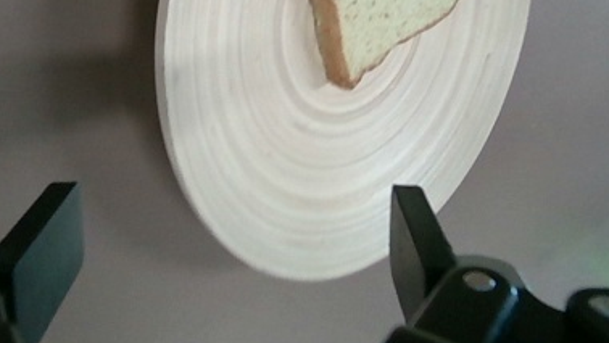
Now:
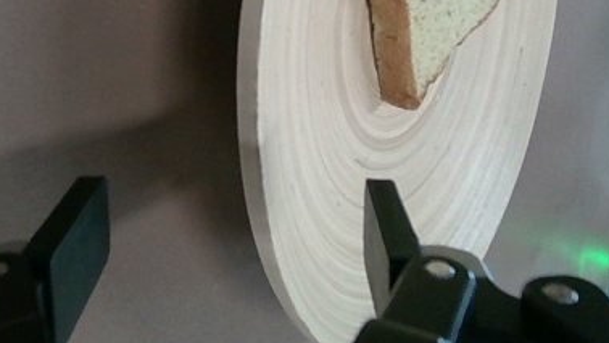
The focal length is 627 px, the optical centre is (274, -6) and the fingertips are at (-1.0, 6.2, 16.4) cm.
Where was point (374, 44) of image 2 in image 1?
[317, 34]
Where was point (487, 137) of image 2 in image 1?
[445, 127]
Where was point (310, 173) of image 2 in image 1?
[237, 122]
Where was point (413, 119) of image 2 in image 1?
[363, 101]
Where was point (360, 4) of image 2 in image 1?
[303, 1]
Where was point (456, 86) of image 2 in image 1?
[415, 79]
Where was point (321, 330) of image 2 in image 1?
[232, 240]
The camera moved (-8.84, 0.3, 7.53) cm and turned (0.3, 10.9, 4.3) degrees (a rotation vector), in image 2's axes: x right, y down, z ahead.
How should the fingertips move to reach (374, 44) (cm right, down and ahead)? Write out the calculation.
Same point in image 1: (317, 34)
Lens distortion: small
Without the rotation = (317, 34) rotated by (-0.3, -10.9, -4.3) degrees = (200, 39)
Parallax in x = 200 - 374 = -174 px
Pixels from centre = 200 - 274 = -74 px
Depth = (focal length × move right - pixels from centre × move ahead) / parallax = (627 × (-8.84) - (-74) × 7.53) / (-174) = (-5542.68 - (-557.22)) / (-174) = -4985.46 / (-174) = 28.7 cm
Right of the camera = (x - centre x) × depth / focal length = (374 - 274) × 28.7 / 627 = 4.6 cm
Down from the camera = (y - centre y) × depth / focal length = (44 - (-6)) × 28.7 / 627 = 2.3 cm
Offset = (right, down, depth) - fingertips = (4.6, 2.3, 28.7) - (-1.0, 6.2, 16.4) = (5.6, -3.9, 12.3) cm
Is that point where the fingertips would close? no
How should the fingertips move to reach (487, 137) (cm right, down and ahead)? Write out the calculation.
Same point in image 1: (445, 127)
Lens distortion: small
Without the rotation = (445, 127) rotated by (-0.3, -10.9, -4.3) degrees = (331, 117)
Parallax in x = 331 - 487 = -156 px
Pixels from centre = 331 - 274 = 57 px
Depth = (focal length × move right - pixels from centre × move ahead) / parallax = (627 × (-8.84) - 57 × 7.53) / (-156) = (-5542.68 - 429.21) / (-156) = -5971.89 / (-156) = 38.3 cm
Right of the camera = (x - centre x) × depth / focal length = (487 - 274) × 38.3 / 627 = 13.0 cm
Down from the camera = (y - centre y) × depth / focal length = (137 - (-6)) × 38.3 / 627 = 8.7 cm
Offset = (right, down, depth) - fingertips = (13.0, 8.7, 38.3) - (-1.0, 6.2, 16.4) = (14.0, 2.5, 21.9) cm
Is that point where the fingertips would close? no
